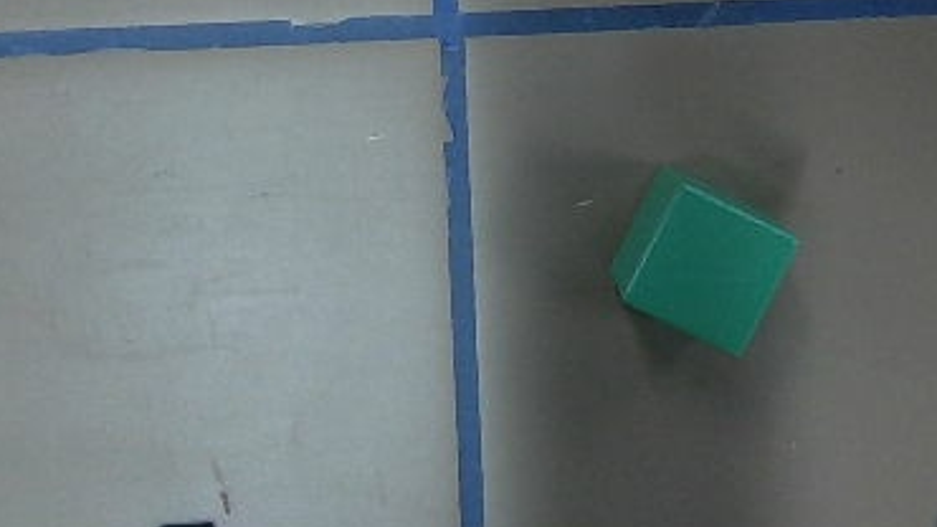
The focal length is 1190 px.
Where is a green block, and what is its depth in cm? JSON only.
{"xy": [705, 259], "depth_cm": 44.1}
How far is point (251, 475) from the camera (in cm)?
51.0
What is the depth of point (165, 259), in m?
0.494
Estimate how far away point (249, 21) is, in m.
0.478
